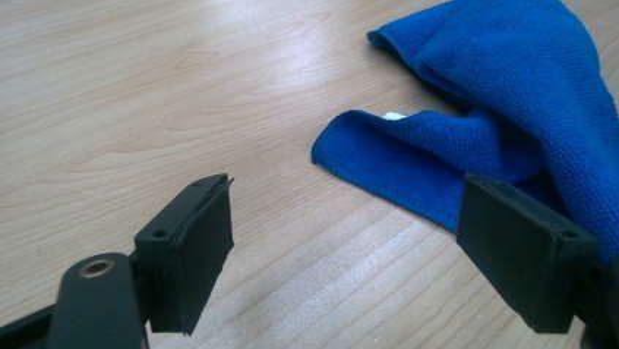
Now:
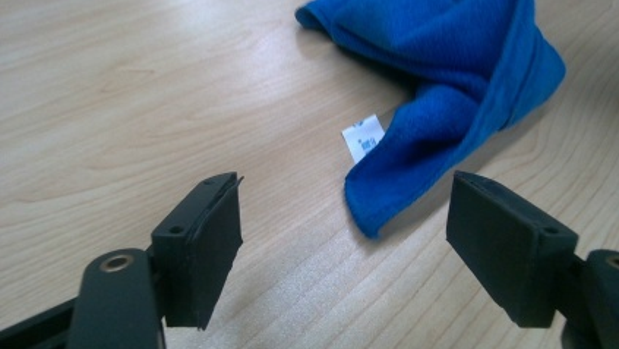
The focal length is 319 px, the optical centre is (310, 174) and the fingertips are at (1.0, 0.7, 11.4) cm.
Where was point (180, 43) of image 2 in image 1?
[241, 30]
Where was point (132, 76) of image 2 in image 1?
[201, 56]
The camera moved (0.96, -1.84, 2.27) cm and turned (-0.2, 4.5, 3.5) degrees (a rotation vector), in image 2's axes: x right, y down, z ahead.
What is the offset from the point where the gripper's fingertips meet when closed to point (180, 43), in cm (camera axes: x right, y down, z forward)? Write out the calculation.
Match in image 1: (241, 30)
Lens distortion: small
Corrected for the turn = (241, 30) rotated by (0.2, -4.5, -3.5) degrees = (205, 31)
Shift in x = 205 - 180 = 25 px
Pixels from centre = 205 - 310 = -105 px
Depth = (focal length · move right - pixels from centre · move ahead) / shift = (319 · 0.96 - (-105) · 2.27) / 25 = (306.24 - (-238.35)) / 25 = 544.59 / 25 = 21.8 cm
Right of the camera ≈ -9.0 cm
Down from the camera ≈ -9.1 cm
Offset = (right, down, depth) - fingertips = (-9.0, -9.1, 21.8) - (1.0, 0.7, 11.4) = (-10.0, -9.8, 10.4) cm
Is that point where the fingertips would close? no
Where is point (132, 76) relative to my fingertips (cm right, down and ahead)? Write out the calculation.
Match in image 1: (201, 56)
Lens distortion: small
Corrected for the turn = (201, 56) rotated by (0.2, -4.5, -3.5) degrees = (165, 59)
Shift in x = 165 - 132 = 33 px
Pixels from centre = 165 - 310 = -145 px
Depth = (focal length · move right - pixels from centre · move ahead) / shift = (319 · 0.96 - (-145) · 2.27) / 33 = (306.24 - (-329.15)) / 33 = 635.39 / 33 = 19.3 cm
Right of the camera ≈ -11.0 cm
Down from the camera ≈ -5.9 cm
Offset = (right, down, depth) - fingertips = (-11.0, -5.9, 19.3) - (1.0, 0.7, 11.4) = (-12.0, -6.6, 7.9) cm
Is that point where the fingertips would close? no
